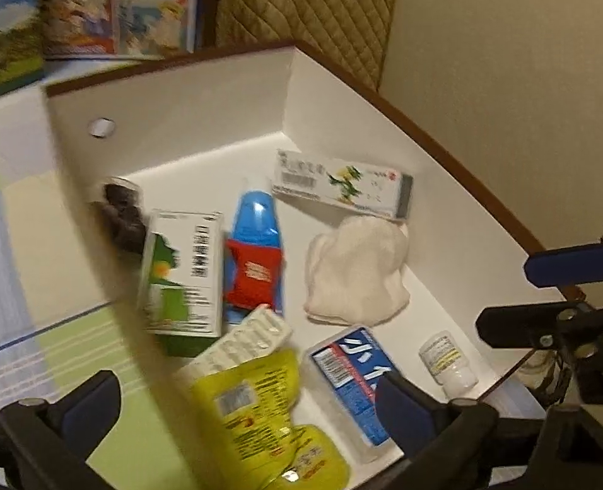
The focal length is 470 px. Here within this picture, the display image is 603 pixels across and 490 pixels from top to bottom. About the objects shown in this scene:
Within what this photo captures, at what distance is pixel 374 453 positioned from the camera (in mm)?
276

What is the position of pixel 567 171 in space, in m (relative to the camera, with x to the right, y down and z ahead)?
(0.455, -0.127, 0.703)

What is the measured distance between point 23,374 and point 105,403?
0.692 feet

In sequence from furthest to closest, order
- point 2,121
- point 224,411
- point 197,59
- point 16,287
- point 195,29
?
1. point 195,29
2. point 2,121
3. point 197,59
4. point 16,287
5. point 224,411

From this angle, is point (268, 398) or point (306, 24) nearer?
point (268, 398)

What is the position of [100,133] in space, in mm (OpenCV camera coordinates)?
(-167, -96, 363)

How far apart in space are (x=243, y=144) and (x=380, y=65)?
577 millimetres

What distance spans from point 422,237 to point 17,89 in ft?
1.604

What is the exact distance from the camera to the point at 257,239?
36.9 cm

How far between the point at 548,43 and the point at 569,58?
0.042m

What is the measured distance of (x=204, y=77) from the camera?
386mm

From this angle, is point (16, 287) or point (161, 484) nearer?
point (161, 484)

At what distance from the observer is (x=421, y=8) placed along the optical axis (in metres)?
0.805

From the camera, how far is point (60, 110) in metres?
0.321

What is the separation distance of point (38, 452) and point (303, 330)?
28.2cm

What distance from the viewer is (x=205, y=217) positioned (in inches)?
14.08

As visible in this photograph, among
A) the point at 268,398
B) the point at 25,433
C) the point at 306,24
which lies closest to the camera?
the point at 25,433

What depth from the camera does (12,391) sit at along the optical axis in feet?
0.870

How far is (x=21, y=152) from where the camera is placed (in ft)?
1.351

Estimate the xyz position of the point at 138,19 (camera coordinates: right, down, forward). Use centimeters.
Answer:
(-19.4, -28.2, 51.1)

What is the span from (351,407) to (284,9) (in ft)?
2.090

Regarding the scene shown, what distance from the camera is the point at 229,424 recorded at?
0.246m

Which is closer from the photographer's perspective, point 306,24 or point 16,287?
point 16,287
